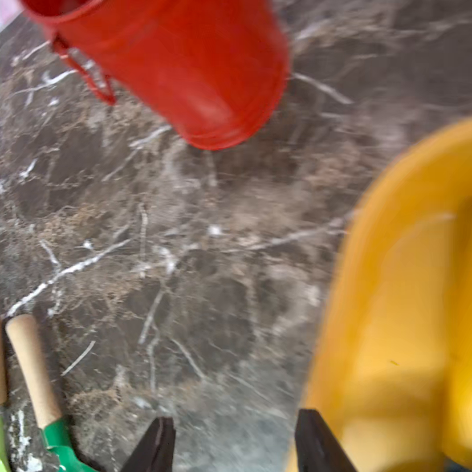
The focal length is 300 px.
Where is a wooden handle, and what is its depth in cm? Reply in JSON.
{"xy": [23, 334], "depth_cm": 25.4}
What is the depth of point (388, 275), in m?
0.157
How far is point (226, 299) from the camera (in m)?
0.200
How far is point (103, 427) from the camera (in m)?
0.239
